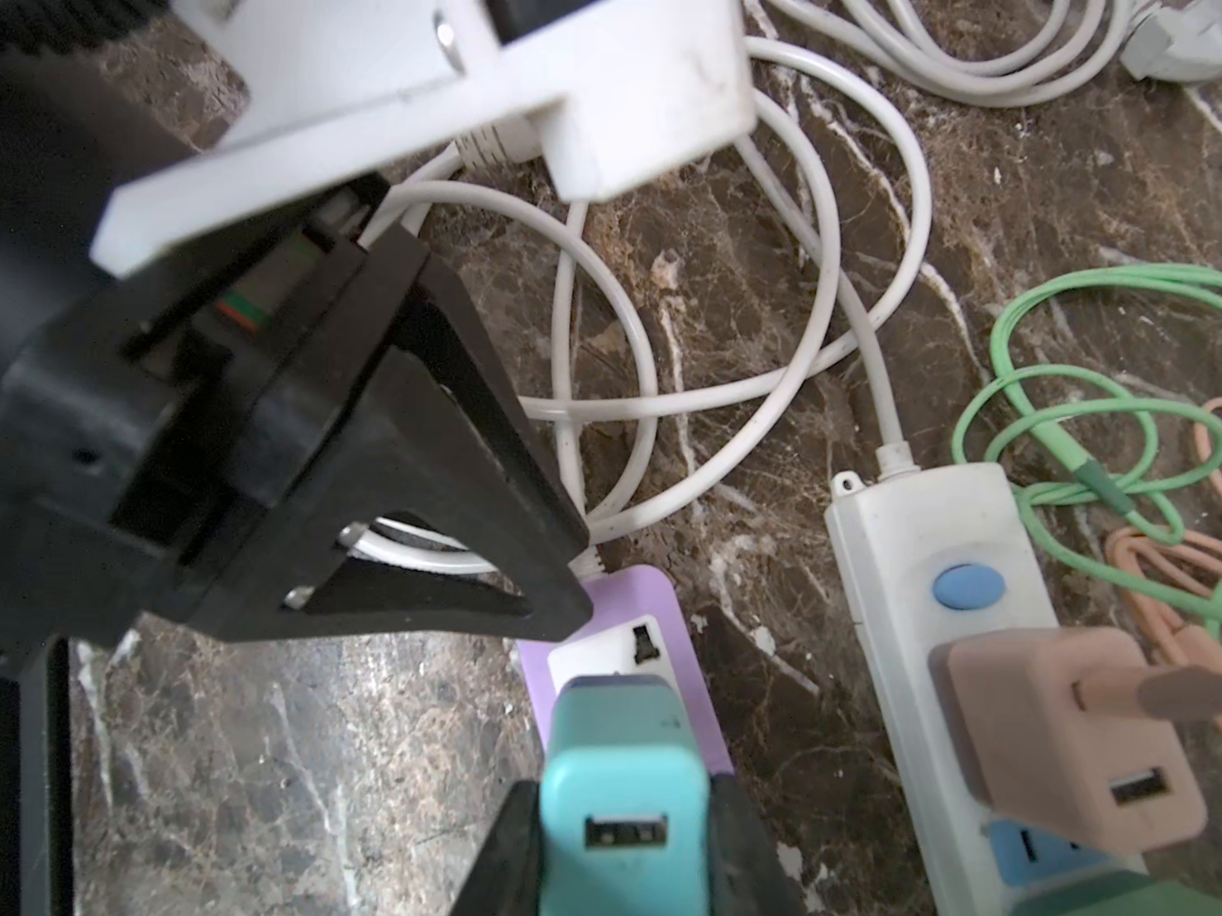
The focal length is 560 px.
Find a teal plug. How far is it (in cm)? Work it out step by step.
Pixel: (624, 790)
Opposite edges: (544, 833), (706, 833)
Size in the image = 706 - 544 = 162 px
Real size: about 2.4 cm
Depth = focal length * real size / size in the image = 560 * 2.4 / 162 = 8.3 cm
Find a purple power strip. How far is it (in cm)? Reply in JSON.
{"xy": [630, 593], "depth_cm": 16.5}
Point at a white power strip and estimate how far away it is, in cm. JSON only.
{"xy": [938, 566], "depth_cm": 17.1}
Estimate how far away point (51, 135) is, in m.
0.079
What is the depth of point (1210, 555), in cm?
19.9
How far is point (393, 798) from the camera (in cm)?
17.8
